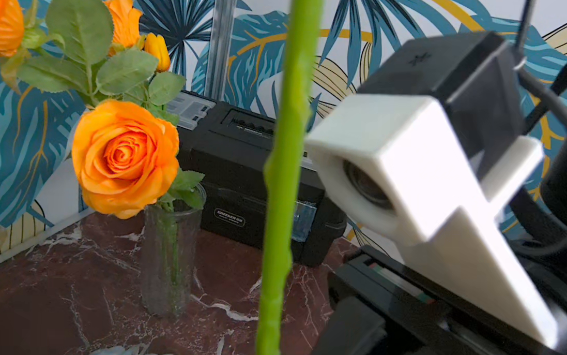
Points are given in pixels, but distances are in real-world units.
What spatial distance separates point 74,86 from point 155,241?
234mm

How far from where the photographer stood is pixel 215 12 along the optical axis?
77.0 centimetres

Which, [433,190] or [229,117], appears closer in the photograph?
[433,190]

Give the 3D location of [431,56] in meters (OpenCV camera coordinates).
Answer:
(0.036, -0.027, 0.087)

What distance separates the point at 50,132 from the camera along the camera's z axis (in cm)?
54.2

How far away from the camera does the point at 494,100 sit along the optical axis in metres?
0.082

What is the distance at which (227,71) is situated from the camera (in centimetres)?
84.4

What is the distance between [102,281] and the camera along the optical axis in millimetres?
536

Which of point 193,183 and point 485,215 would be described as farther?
point 193,183

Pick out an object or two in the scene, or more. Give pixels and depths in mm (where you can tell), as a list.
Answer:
- red marble counter (66, 296): 500 mm
- green stem (295, 107)
- orange rose (123, 158): 215 mm

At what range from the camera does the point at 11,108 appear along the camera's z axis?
47.4cm

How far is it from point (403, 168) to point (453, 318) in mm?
71

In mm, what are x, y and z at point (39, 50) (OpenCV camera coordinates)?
(-170, -82, 230)

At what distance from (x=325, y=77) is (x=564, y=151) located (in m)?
0.615

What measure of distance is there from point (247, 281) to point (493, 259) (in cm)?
55.8

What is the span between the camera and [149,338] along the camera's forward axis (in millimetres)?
489

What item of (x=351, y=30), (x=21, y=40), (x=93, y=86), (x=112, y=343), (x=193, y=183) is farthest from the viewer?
(x=351, y=30)

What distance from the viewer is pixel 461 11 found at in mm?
585
